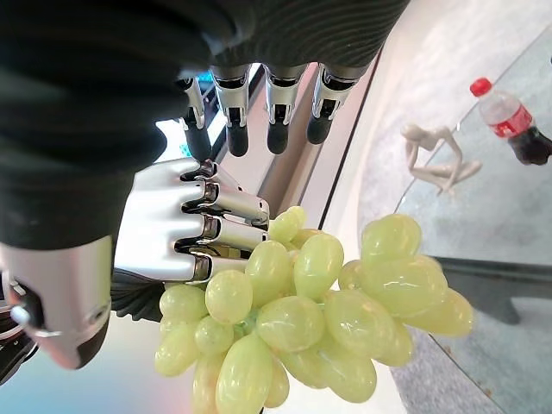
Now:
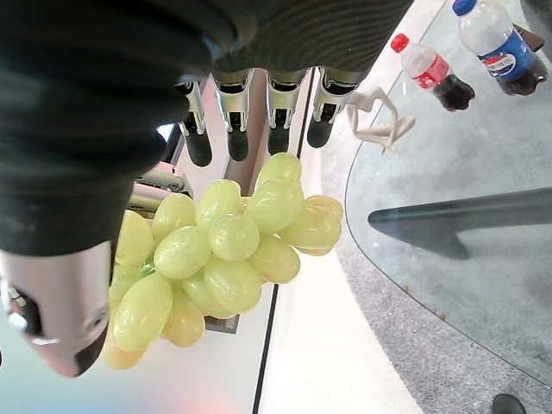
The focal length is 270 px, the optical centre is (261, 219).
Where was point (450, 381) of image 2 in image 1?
out of view
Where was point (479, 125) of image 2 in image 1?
[547, 180]
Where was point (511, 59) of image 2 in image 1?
out of view
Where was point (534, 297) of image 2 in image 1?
out of view
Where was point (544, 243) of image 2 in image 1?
out of view
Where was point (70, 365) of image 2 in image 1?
on the gripper
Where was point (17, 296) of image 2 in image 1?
on the gripper
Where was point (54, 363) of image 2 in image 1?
on the gripper
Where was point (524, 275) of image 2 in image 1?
out of view
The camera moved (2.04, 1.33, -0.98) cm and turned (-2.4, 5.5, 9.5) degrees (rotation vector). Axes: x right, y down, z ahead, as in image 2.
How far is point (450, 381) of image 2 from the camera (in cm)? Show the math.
Same point in image 1: out of view, so can't triangulate
Estimated depth ≈ 77.3 cm
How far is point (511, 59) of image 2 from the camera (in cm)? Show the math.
Same point in image 1: out of view, so can't triangulate
Estimated depth ≈ 44.3 cm
